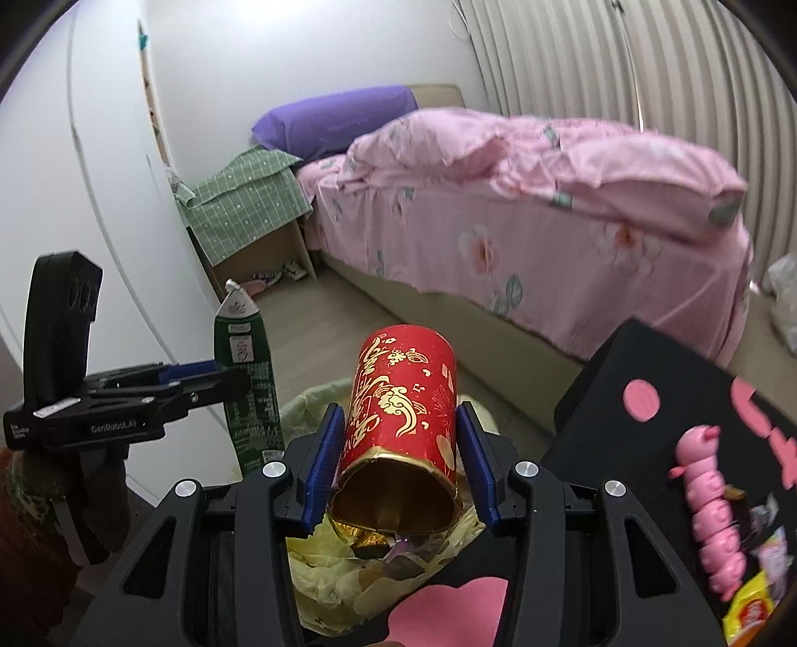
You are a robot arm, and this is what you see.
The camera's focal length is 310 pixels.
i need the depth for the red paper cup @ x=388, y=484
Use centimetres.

11.9 centimetres

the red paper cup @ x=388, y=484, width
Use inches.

1.6 inches

